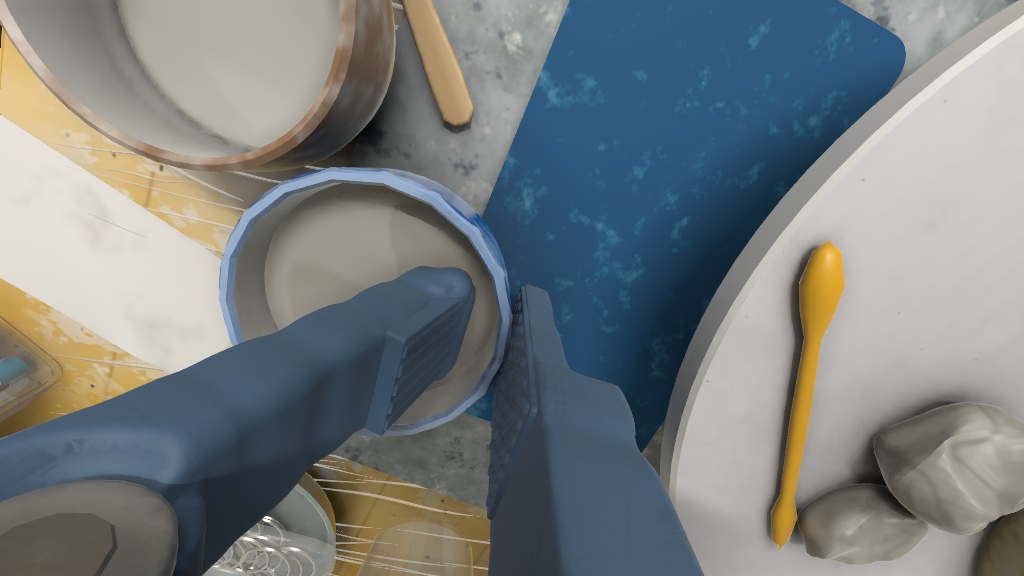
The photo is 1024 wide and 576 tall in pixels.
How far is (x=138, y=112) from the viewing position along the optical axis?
0.112 m

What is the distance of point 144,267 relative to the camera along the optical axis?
16.8 centimetres

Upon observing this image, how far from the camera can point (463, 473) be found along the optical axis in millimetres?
208

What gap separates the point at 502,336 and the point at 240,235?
76 mm

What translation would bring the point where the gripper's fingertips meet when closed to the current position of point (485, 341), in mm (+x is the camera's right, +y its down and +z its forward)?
(-7, 6, -4)

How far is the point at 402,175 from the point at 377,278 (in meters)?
0.039

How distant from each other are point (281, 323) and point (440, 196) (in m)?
0.076

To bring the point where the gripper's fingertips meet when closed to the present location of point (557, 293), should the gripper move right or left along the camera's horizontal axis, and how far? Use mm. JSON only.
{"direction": "right", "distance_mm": 21}

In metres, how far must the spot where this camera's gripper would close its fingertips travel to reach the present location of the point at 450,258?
0.031

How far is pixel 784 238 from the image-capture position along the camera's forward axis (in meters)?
0.098

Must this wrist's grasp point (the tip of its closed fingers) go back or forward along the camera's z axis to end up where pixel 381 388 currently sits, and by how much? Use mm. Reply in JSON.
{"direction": "back", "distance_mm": 52}

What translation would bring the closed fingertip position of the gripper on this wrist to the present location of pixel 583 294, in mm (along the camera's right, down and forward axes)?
(33, -10, 28)

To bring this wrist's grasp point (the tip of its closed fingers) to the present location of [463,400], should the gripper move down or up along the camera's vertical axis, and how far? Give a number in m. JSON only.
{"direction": "down", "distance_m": 0.023}

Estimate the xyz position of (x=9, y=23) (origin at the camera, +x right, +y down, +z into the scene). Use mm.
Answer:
(-112, -59, 90)

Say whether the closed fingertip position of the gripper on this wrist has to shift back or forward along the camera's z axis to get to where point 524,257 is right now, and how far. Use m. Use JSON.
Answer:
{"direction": "forward", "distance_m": 0.022}

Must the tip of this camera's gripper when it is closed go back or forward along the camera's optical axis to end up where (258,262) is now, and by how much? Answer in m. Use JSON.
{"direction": "back", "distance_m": 0.020}

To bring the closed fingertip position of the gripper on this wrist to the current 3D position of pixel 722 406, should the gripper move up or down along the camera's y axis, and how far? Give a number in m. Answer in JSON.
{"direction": "down", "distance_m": 0.021}

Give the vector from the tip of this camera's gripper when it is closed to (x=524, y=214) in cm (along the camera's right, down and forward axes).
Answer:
(0.7, -4.1, 1.6)

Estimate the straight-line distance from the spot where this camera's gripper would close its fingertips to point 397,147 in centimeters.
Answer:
7.7

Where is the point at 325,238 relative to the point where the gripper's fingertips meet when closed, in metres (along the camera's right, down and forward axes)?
(-0.057, -0.028, -0.016)
